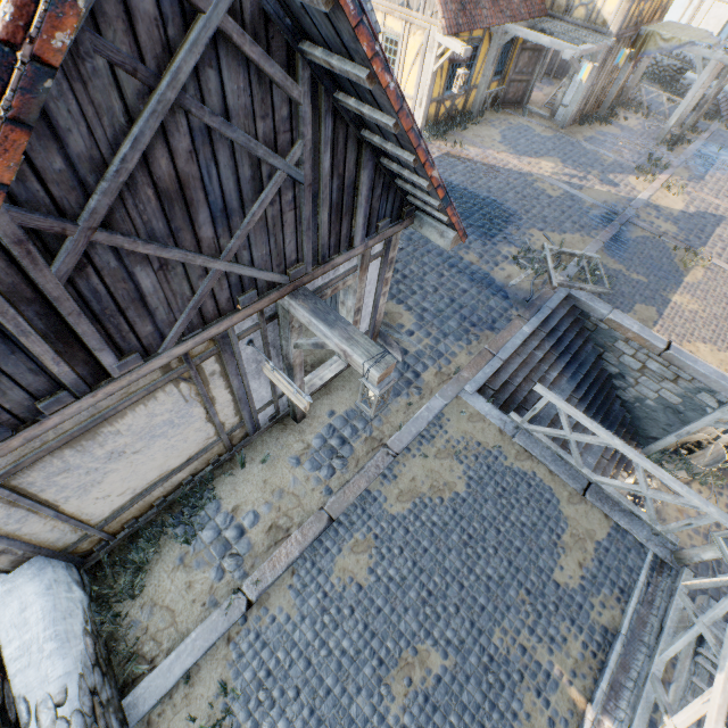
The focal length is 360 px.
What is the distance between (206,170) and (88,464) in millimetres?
3116

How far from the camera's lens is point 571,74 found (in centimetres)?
1426

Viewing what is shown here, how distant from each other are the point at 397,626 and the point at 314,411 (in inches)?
131

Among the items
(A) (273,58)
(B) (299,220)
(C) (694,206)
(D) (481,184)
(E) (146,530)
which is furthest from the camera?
(C) (694,206)

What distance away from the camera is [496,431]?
21.4ft

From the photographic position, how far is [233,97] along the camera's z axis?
2.24 metres

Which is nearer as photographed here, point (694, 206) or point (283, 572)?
point (283, 572)

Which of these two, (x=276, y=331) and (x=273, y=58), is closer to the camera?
(x=273, y=58)

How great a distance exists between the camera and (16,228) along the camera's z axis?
184 cm

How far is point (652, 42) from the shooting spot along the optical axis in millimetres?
14133

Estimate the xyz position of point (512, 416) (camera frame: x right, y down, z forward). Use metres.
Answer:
(2.65, 0.94, 6.50)

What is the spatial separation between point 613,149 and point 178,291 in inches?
719

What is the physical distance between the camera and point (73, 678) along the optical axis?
3459mm

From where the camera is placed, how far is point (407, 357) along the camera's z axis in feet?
23.9

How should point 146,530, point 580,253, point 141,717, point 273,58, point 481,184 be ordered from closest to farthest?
point 273,58, point 141,717, point 146,530, point 580,253, point 481,184

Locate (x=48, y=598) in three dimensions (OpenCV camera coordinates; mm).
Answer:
(-3230, 2404, 3725)

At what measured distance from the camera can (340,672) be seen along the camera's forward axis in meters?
4.38

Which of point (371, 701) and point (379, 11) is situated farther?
point (379, 11)

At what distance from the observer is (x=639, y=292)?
939cm

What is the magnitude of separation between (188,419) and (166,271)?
229cm

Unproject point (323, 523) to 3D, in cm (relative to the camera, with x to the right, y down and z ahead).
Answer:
(-58, 231, 527)

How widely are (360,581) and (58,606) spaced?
3.35 m

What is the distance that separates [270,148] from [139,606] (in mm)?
5389
